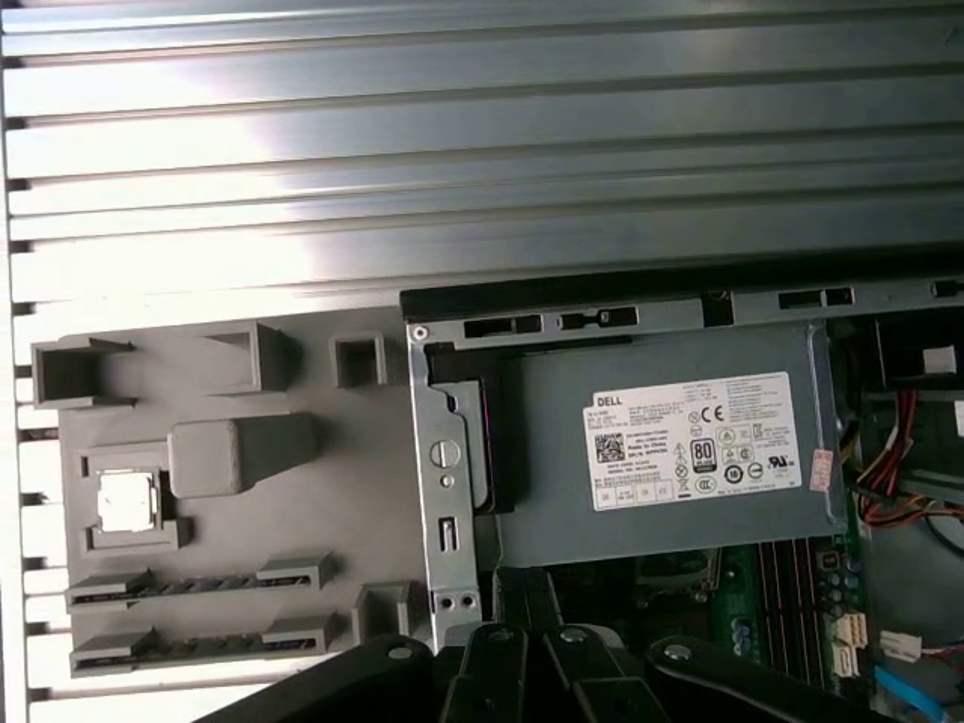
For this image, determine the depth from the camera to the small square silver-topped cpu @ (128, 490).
It's roughly 13.8 inches from the lens.
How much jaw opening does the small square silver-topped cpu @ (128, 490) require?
Looks like 1.4 inches.
